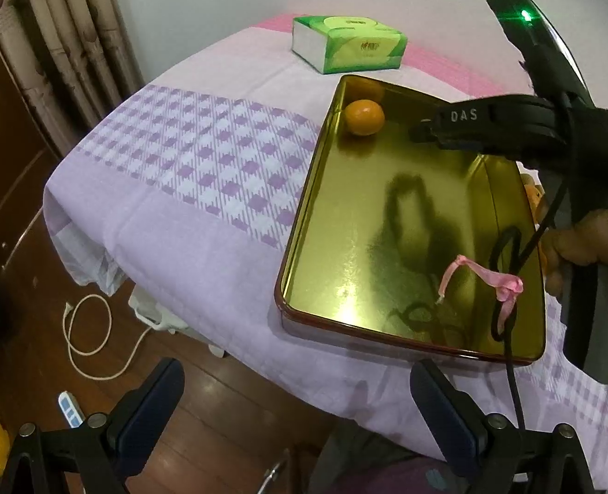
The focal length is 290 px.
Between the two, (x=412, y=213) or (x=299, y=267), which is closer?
(x=299, y=267)

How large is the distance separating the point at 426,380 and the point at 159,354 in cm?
71.3

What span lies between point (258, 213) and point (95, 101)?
1.008 metres

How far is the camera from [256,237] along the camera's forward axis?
20.3 cm

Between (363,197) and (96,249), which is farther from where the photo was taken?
(96,249)

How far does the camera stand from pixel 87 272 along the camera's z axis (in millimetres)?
343

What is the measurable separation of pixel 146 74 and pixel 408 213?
1.119 metres

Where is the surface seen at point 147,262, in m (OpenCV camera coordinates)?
(-0.118, 0.009, 0.193)

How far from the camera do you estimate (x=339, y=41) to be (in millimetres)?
281

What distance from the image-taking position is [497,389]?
157 mm

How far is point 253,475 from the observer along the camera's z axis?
0.507 meters

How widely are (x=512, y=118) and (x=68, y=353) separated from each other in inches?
39.29

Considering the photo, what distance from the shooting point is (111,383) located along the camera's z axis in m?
0.568

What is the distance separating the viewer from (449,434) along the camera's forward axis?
0.065 m

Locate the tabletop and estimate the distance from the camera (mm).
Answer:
(183,225), 205 mm

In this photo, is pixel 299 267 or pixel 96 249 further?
pixel 96 249

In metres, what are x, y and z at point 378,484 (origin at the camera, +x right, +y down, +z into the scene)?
(0.058, 0.176, 0.154)

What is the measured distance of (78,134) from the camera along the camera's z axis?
740 millimetres

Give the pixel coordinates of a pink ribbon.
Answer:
[487, 277]
